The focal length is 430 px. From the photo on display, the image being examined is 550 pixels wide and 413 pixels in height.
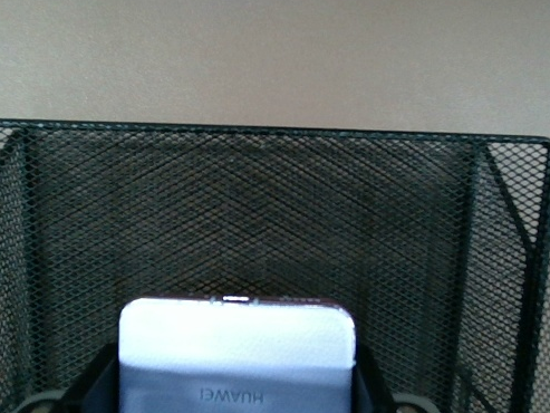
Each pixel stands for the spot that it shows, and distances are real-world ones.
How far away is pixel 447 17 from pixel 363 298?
15.9 centimetres

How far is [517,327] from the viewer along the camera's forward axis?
8.04 inches

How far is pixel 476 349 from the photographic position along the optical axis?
236 millimetres

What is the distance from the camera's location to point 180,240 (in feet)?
0.76

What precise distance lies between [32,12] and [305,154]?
155mm

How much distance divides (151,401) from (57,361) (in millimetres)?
139

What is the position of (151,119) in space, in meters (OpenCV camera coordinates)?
(-0.065, -0.045, 0.224)

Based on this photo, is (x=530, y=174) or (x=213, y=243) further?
(x=213, y=243)

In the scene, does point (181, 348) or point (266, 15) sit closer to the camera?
point (181, 348)

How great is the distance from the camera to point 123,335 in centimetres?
13.2

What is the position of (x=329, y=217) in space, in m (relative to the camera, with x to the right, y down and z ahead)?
(0.030, 0.006, 0.237)

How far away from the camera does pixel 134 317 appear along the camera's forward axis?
132 millimetres

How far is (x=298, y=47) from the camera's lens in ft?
0.74

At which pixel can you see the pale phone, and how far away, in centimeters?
(237,380), 12.7 centimeters

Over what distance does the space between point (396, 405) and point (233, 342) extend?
0.159ft

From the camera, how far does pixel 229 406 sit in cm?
12.6

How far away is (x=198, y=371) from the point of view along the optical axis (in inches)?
5.02
